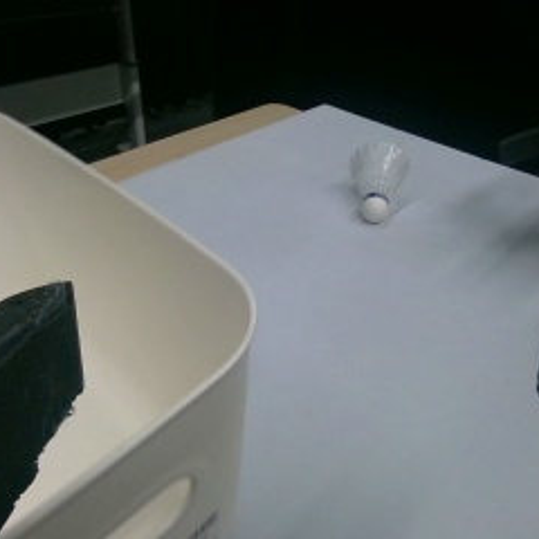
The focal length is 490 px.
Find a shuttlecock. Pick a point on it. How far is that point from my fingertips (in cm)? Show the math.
Where the fingertips would meet: pixel (311, 297), depth ≈ 11.2 cm
Shuttlecock: pixel (380, 160), depth ≈ 49.5 cm
Forward = object depth − fingertip depth = 49.5 − 11.2 = 38.3 cm
Right of the fingertips ≈ 10.7 cm
Down from the fingertips ≈ -11.7 cm
Total distance = √(forward² + right² + down²) = √(38.3² + 10.7² + (-11.7)²) = 41.5 cm
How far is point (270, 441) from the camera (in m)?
0.287
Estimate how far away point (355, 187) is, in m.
0.507
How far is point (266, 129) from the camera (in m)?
0.666
